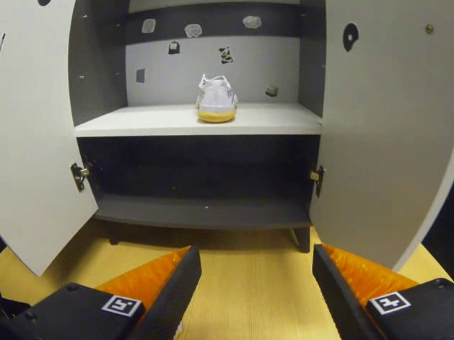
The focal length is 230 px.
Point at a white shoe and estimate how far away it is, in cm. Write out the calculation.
Position in the image: (216, 102)
Opposite edges: (197, 97), (237, 100)
Apparent size = √((237 - 197)² + (100 - 97)²) = 40 px
Actual size ≈ 6.4 cm
Distance from the camera = focal length · actual size / apparent size = 230 · 6.4 / 40 = 36.8 cm
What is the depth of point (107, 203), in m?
0.429
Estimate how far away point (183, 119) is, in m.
0.398
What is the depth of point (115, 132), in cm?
35.0
